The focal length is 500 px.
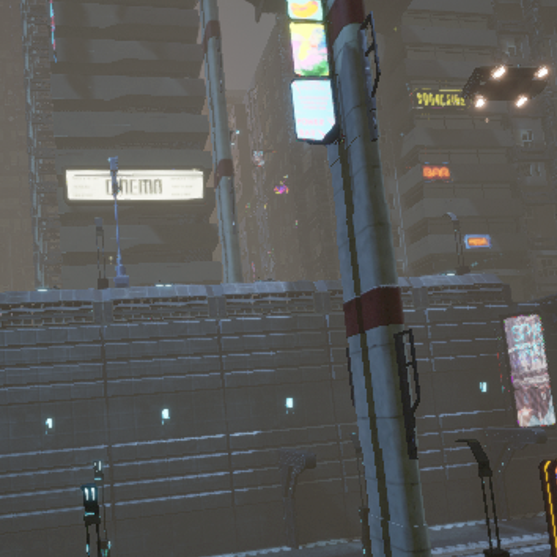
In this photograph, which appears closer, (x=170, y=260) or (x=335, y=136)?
(x=335, y=136)

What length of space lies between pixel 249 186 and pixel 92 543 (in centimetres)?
5174

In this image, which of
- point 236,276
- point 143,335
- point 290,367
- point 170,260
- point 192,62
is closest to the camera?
point 143,335

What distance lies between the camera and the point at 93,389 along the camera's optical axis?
23.2 meters

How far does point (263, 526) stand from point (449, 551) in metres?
8.58

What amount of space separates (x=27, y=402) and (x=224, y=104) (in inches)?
837

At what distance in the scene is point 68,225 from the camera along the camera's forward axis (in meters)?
37.8

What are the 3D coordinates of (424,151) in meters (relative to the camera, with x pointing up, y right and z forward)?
(9.80, 11.36, 46.09)

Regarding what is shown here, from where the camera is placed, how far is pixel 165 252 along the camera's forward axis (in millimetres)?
39749

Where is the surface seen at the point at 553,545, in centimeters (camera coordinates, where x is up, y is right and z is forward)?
(-787, 793, 1504)

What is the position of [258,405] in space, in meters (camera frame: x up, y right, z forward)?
(-6.71, -1.10, 25.90)

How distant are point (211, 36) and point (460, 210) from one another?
2387 cm

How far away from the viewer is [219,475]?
78.8ft

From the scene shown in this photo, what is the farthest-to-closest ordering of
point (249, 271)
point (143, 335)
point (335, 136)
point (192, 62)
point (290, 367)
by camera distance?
1. point (249, 271)
2. point (192, 62)
3. point (290, 367)
4. point (143, 335)
5. point (335, 136)

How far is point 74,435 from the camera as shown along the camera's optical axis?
73.7 ft

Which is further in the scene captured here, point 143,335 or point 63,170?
point 63,170

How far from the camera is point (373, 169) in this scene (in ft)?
52.0

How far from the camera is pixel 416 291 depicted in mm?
30963

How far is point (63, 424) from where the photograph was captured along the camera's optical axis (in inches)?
884

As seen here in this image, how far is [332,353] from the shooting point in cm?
2781

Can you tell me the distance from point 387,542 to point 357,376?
16.0 feet

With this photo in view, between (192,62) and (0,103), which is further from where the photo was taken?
(0,103)

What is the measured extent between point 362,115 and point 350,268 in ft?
14.2
